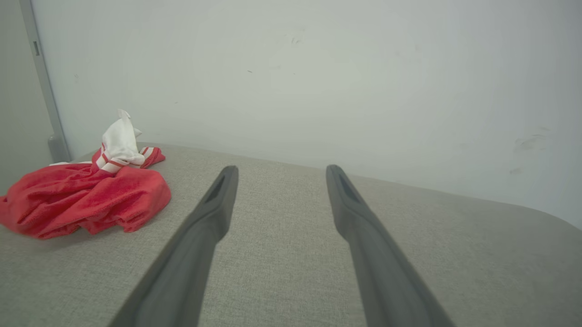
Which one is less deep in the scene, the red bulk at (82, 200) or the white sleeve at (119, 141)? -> The red bulk
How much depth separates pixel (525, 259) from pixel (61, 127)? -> 371 millimetres
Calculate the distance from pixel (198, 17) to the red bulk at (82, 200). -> 501 millimetres
